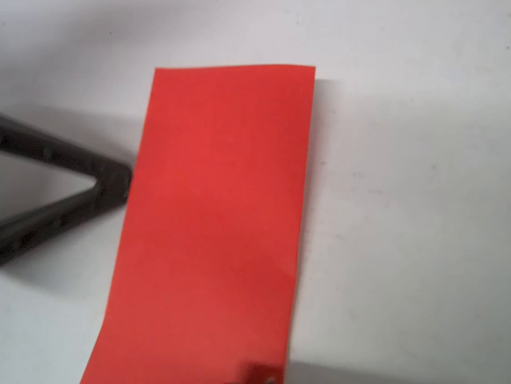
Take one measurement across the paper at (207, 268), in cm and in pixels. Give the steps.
True size ≈ 7.0 cm
Endpoints: (119, 250), (294, 287)
Size in pixels = √((294 − 119)² + (287 − 250)²) = 179 px
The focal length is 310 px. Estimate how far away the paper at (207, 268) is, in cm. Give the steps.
Depth = focal length × true size / size in pixels = 310 × 7.0 / 179 = 12.1 cm
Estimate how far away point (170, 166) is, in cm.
13.1
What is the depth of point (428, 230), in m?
0.11
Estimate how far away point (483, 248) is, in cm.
10.4
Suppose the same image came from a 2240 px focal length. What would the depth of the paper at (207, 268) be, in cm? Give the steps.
Depth = focal length × true size / size in pixels = 2240 × 7.0 / 179 = 87.6 cm
